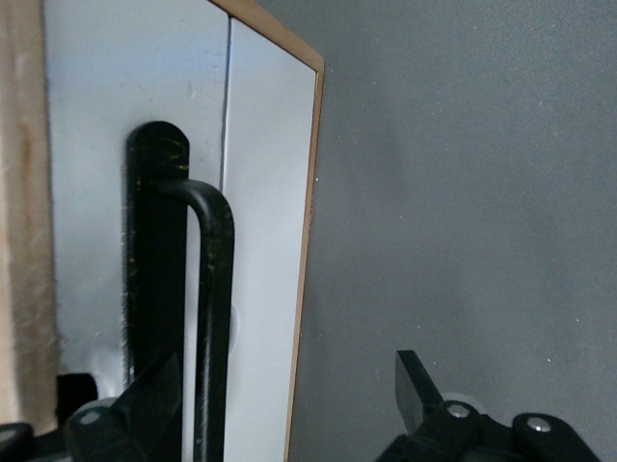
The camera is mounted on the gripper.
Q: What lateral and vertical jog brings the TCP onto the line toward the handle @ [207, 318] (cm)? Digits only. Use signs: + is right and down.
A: (-2.7, -3.5)
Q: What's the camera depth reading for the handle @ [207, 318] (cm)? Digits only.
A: 13.4
